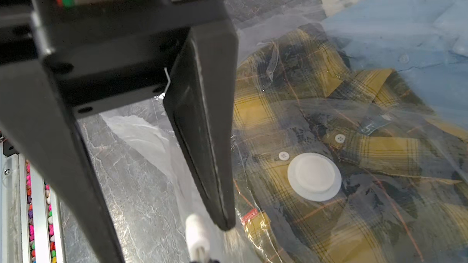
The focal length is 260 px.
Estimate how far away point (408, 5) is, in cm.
37.5
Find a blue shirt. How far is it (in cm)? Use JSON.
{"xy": [467, 48], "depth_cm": 31.6}
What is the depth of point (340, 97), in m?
0.359
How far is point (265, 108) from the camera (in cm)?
37.8
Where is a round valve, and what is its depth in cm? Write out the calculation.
Position in the image: (313, 176)
Edge pixels: (314, 152), (314, 201)
Apparent size = 201 - 152 = 49 px
True size: about 5.6 cm
Distance = focal length * true size / apparent size = 260 * 5.6 / 49 = 29.7 cm
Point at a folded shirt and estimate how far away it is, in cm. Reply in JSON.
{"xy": [347, 131], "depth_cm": 32.7}
